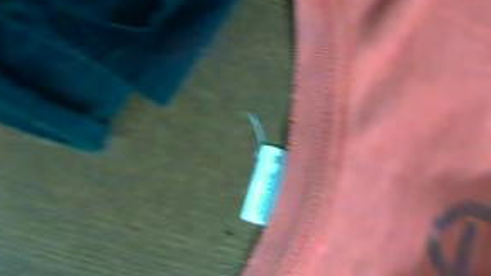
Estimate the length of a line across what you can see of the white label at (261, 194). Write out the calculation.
Real span ≈ 3.2 cm
Edges: (254, 222), (274, 146)
Apparent span = √((274 − 254)² + (222 − 146)²) = 79 px
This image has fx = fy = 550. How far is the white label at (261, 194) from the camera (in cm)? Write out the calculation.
Distance = focal length × real span ÷ apparent span = 550 × 3.2 ÷ 79 = 22.3 cm
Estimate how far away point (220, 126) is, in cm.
22.9
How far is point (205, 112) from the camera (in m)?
0.23
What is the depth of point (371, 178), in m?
0.23
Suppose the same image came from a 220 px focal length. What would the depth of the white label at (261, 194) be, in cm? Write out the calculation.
Distance = focal length × real span ÷ apparent span = 220 × 3.2 ÷ 79 = 8.9 cm
